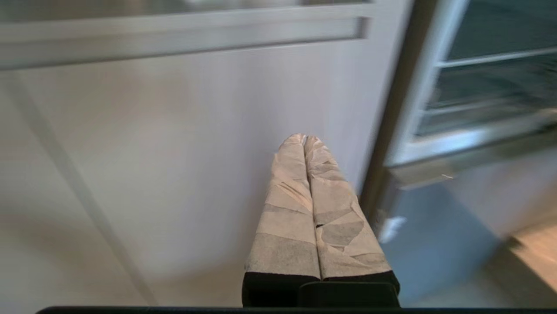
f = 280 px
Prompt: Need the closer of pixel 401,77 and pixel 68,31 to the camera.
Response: Pixel 68,31.

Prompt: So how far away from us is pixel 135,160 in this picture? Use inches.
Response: 16.7 inches.

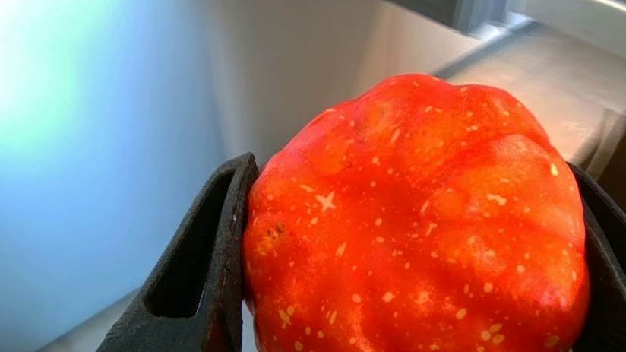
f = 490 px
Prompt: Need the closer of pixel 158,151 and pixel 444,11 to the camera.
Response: Pixel 444,11.

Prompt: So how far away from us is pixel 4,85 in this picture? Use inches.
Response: 30.0 inches.

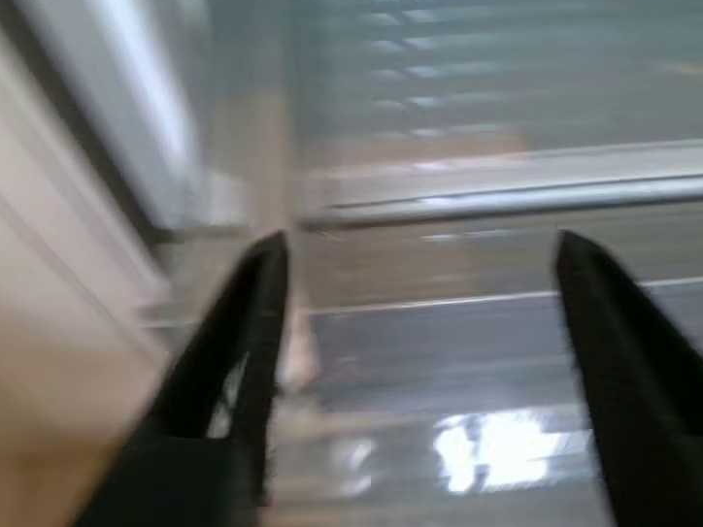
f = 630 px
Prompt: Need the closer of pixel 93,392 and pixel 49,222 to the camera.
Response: Pixel 49,222.

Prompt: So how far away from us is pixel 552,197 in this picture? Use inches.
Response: 16.3 inches.

